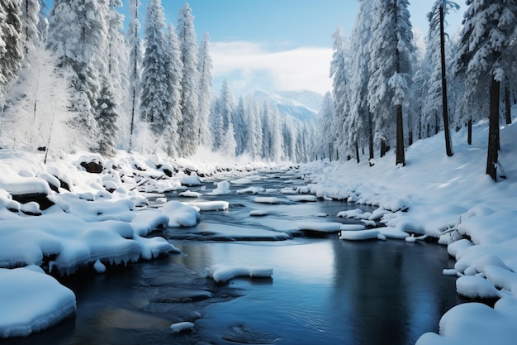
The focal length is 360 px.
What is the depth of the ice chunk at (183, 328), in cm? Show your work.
Opposite edges: (170, 329), (194, 324)
Real span ≈ 38.2 cm
Span in pixels = √((194 - 170)² + (329 - 324)²) = 25 px
Depth = focal length · real span / span in pixels = 360 · 38.2 / 25 = 550.1 cm
